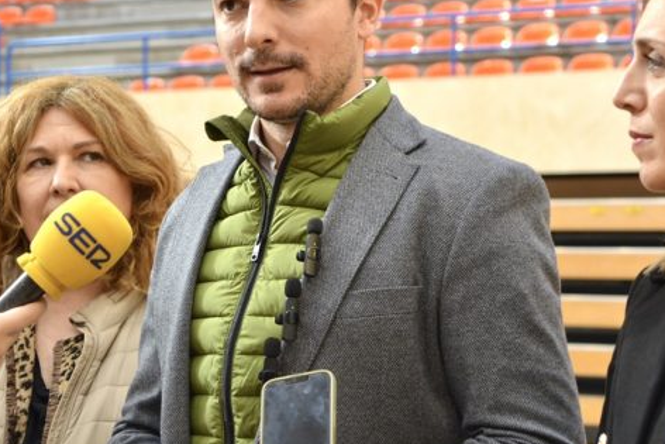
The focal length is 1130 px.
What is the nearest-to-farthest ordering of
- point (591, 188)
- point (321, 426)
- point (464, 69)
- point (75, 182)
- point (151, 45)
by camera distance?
point (321, 426) < point (75, 182) < point (591, 188) < point (464, 69) < point (151, 45)

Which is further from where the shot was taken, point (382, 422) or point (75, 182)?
point (75, 182)

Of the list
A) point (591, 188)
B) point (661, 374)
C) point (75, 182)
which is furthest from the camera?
point (591, 188)

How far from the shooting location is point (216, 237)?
1.72m

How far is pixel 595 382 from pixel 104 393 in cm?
414

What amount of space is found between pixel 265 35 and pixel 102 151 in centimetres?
67

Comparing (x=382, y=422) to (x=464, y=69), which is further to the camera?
(x=464, y=69)

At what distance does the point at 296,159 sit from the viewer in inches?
63.6

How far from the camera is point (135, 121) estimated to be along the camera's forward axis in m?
2.15

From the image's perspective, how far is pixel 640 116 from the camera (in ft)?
4.49

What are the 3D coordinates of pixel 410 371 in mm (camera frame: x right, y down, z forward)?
(103, 196, 1487)

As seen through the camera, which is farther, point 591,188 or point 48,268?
point 591,188

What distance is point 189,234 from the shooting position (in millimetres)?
1745

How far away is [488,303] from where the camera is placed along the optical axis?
1.47m

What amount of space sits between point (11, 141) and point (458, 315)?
1.03 meters

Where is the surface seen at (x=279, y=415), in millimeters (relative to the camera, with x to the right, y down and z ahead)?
(-51, 187, 1103)

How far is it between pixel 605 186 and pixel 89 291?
14.8 ft

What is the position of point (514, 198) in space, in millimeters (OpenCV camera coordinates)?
(248, -32, 1528)

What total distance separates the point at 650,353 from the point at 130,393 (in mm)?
861

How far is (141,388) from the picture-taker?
1.81 metres

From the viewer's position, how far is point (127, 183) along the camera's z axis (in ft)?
7.07

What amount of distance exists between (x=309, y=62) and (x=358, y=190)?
19 centimetres

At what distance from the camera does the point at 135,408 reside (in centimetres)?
180
